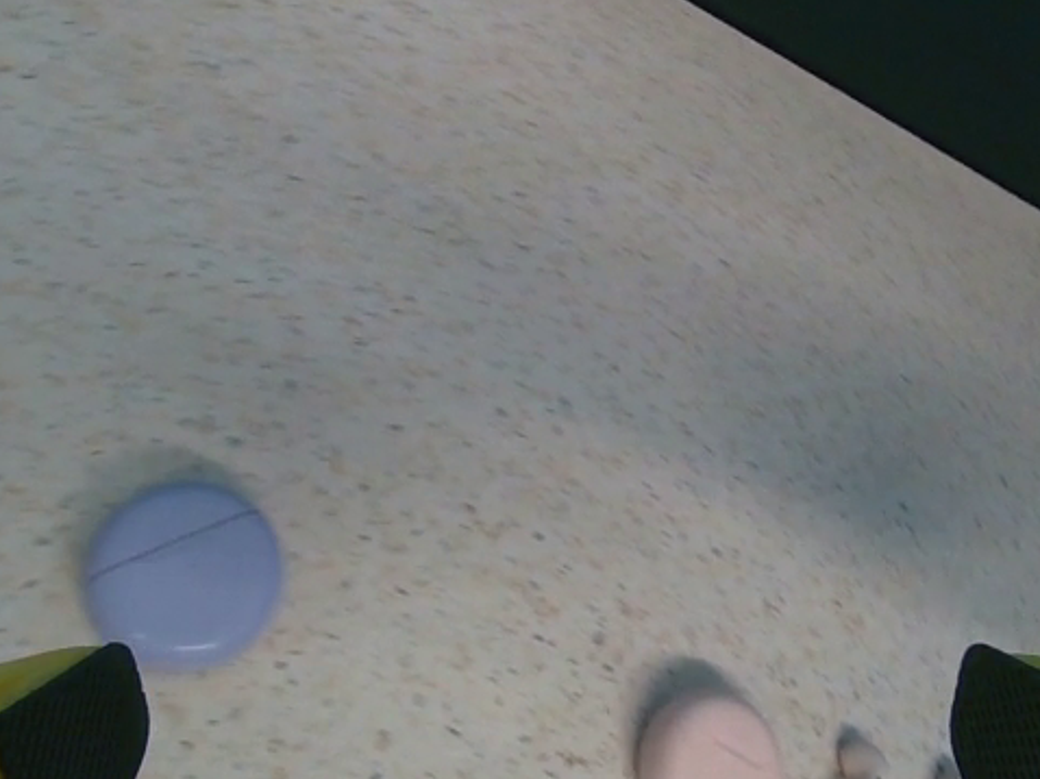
Carrying the pink case @ (710,771) to the closed lilac case @ (183,573) means a horizontal move to the left in the frame.
The horizontal direction the earbuds must move in the image to reach the closed lilac case @ (183,573) is left.
The pink case @ (710,771) is the target; the vertical direction the closed lilac case @ (183,573) needs to travel in the image is down.
For the closed lilac case @ (183,573) versus the earbuds in the camera frame, the vertical direction is up.
